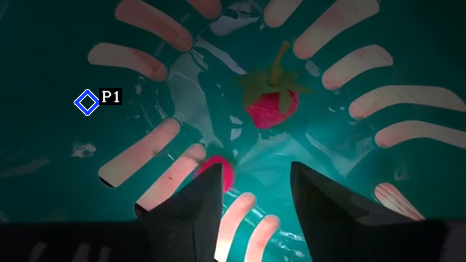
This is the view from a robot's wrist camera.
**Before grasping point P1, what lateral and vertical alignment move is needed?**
8.8 cm left, 2.7 cm up

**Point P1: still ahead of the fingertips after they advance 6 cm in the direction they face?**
no

